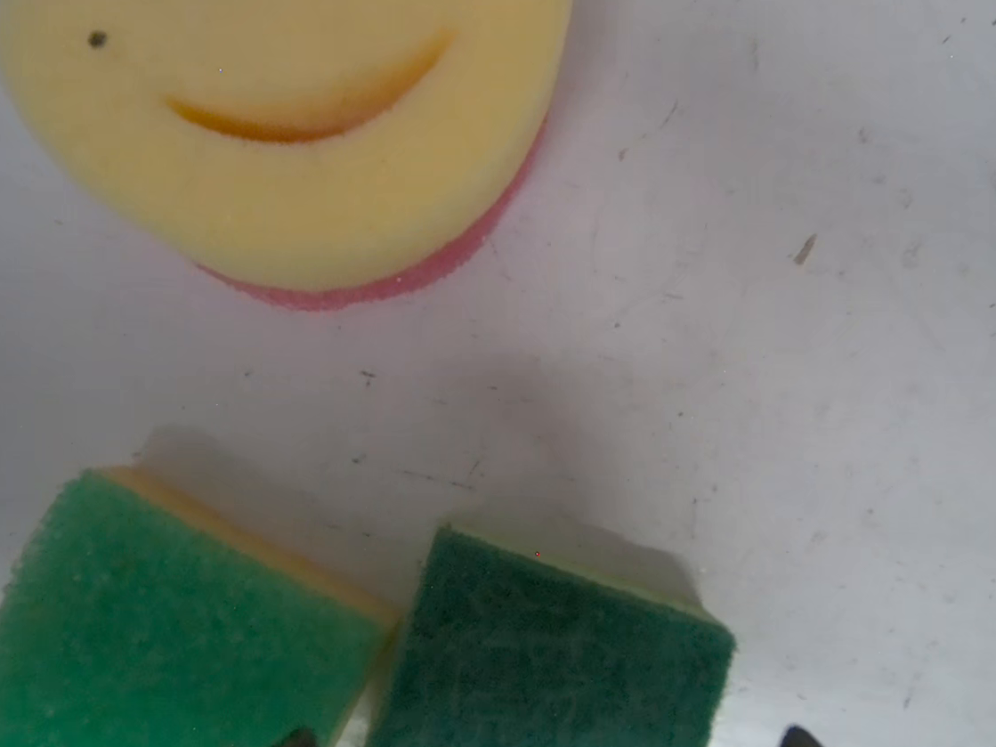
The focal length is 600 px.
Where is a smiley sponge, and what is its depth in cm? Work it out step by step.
Pixel: (277, 63)
Edges: (13, 98), (549, 98)
Apparent span = 549 - 13 = 536 px
Physical span ≈ 9.0 cm
Depth = focal length · physical span / apparent span = 600 · 9.0 / 536 = 10.1 cm
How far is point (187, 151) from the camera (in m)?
0.10
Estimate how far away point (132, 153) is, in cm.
10.1
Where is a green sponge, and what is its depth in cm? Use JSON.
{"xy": [538, 739], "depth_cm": 12.7}
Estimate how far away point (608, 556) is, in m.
0.15
